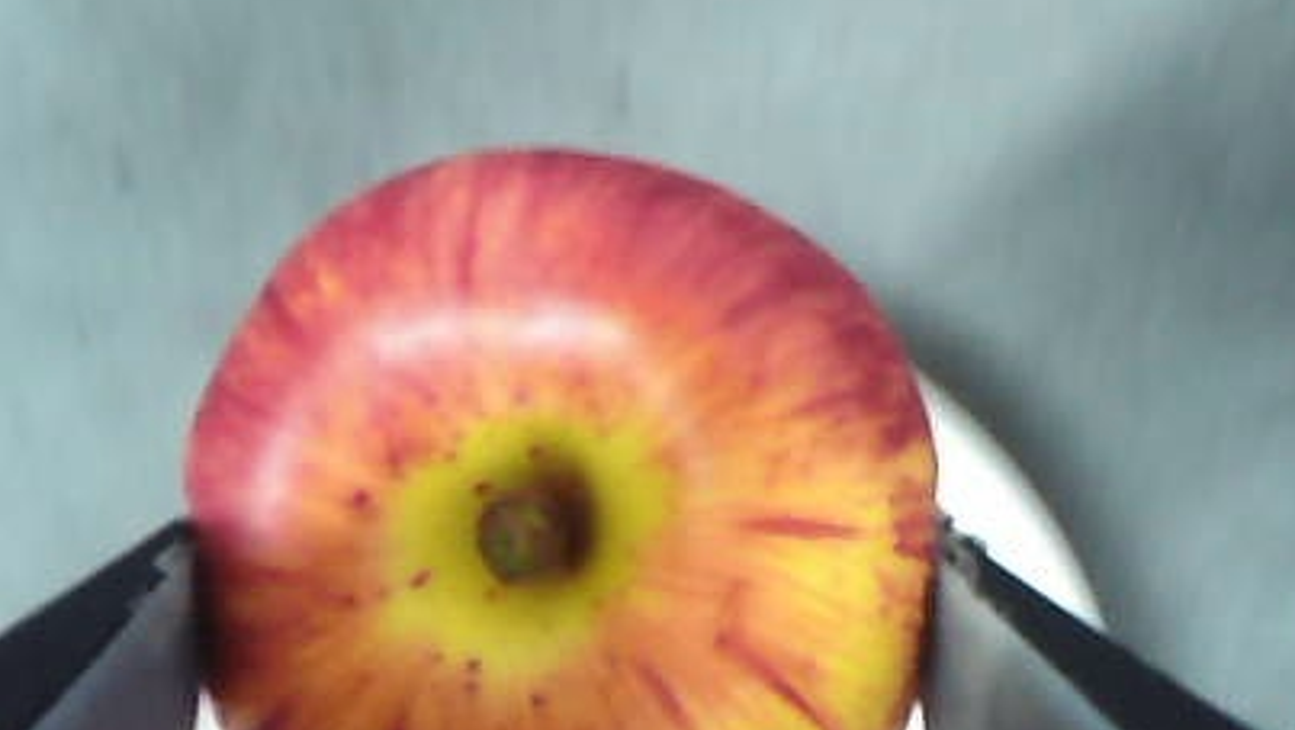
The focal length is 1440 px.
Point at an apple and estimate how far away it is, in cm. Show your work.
Position in the image: (563, 474)
Edge pixels: (206, 580), (932, 506)
Size in the image = √((932 − 206)² + (580 − 506)²) = 730 px
True size ≈ 6.1 cm
Distance from the camera = focal length × true size ÷ size in the image = 1440 × 6.1 ÷ 730 = 12.0 cm
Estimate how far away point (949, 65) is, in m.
0.306
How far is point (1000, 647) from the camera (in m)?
0.110
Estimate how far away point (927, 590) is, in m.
0.122
